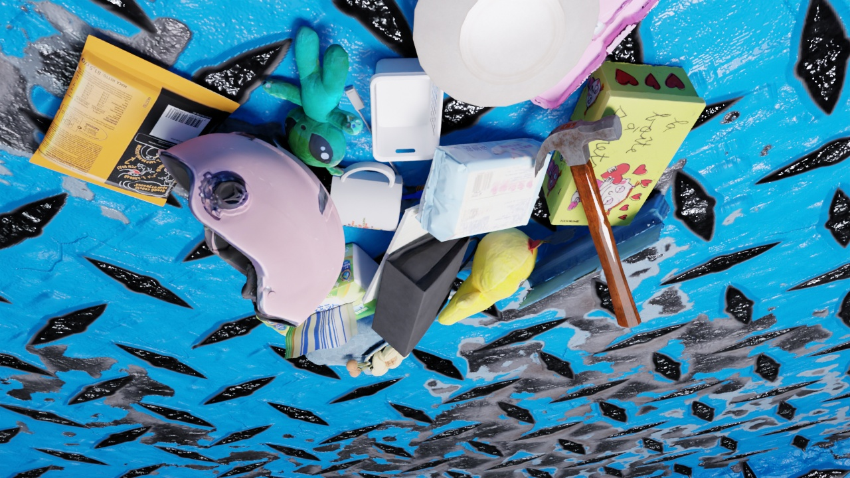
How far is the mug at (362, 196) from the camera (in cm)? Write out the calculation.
Opposite edges: (330, 193), (402, 193)
True size parallel to the image plane ≈ 9.4 cm
Size in pixels = 402 - 330 = 72 px
Focal length ≈ 610 px
Distance = focal length · true size / size in pixels = 610 · 9.4 / 72 = 79.6 cm
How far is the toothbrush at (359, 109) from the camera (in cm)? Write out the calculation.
Opposite edges: (347, 86), (396, 170)
True size parallel to the image plane ≈ 12.4 cm
Size in pixels = √((396 - 347)² + (170 - 86)²) = 97 px
Distance = focal length · true size / size in pixels = 610 · 12.4 / 97 = 78.0 cm
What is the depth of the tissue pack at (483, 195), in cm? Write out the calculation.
Opposite edges: (423, 188), (540, 188)
True size parallel to the image plane ≈ 14.9 cm
Size in pixels = 540 - 423 = 117 px
Distance = focal length · true size / size in pixels = 610 · 14.9 / 117 = 77.7 cm
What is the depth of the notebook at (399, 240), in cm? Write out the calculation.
Opposite edges: (418, 205), (371, 300)
True size parallel to the image plane ≈ 15.3 cm
Size in pixels = √((418 - 371)² + (300 - 205)²) = 106 px
Distance = focal length · true size / size in pixels = 610 · 15.3 / 106 = 88.0 cm
